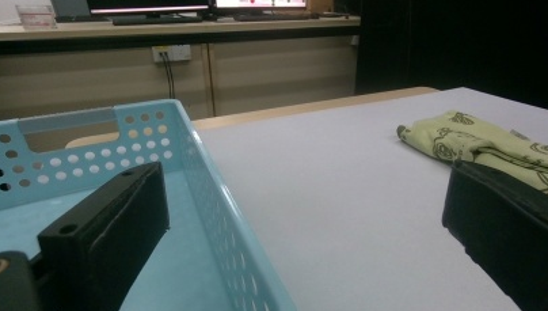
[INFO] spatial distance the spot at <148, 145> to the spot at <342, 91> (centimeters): 173.9
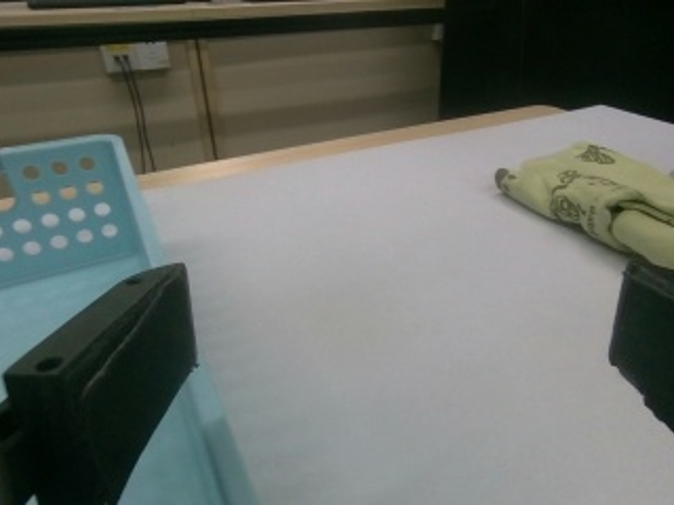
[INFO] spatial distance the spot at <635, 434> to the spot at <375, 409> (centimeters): 11.5
